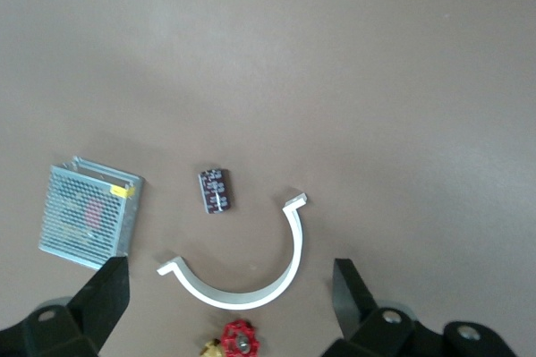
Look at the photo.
how far is the red valve at (241, 343) in front of gripper along the direction its pointing
Tell me briefly.
Answer: Looks like 0.223 meters.
How much do I need to move up or down, in my own frame, to center the gripper on the red valve at (241, 343)? Tell me briefly.
Answer: Nudge it 0.189 meters down.
